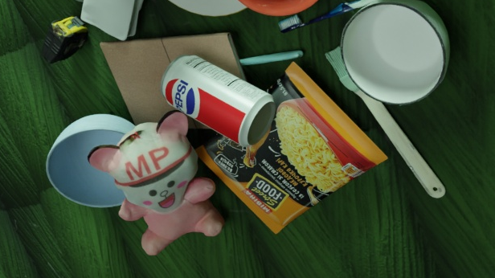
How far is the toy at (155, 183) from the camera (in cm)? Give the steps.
Opposite edges: (165, 114), (215, 236)
Actual size parallel to the image plane ~ 17.9 cm
Apparent size = sqrt((215 - 165)**2 + (236 - 114)**2) = 132 px
Focal length ~ 740 px
Distance from the camera = focal length * actual size / apparent size = 740 * 17.9 / 132 = 100.3 cm
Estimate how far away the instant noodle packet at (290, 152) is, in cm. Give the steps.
Opposite edges: (237, 198), (339, 107)
Actual size parallel to the image plane ~ 17.4 cm
Apparent size = sqrt((339 - 237)**2 + (198 - 107)**2) = 137 px
Distance from the camera = focal length * actual size / apparent size = 740 * 17.4 / 137 = 94.0 cm
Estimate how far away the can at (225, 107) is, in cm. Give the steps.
Opposite edges: (166, 70), (271, 128)
Actual size parallel to the image plane ~ 14.6 cm
Apparent size = sqrt((271 - 166)**2 + (128 - 70)**2) = 120 px
Distance from the camera = focal length * actual size / apparent size = 740 * 14.6 / 120 = 90.0 cm
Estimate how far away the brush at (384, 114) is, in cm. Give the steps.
Opposite edges: (330, 51), (442, 197)
Actual size parallel to the image plane ~ 21.6 cm
Apparent size = sqrt((442 - 330)**2 + (197 - 51)**2) = 184 px
Distance from the camera = focal length * actual size / apparent size = 740 * 21.6 / 184 = 86.9 cm
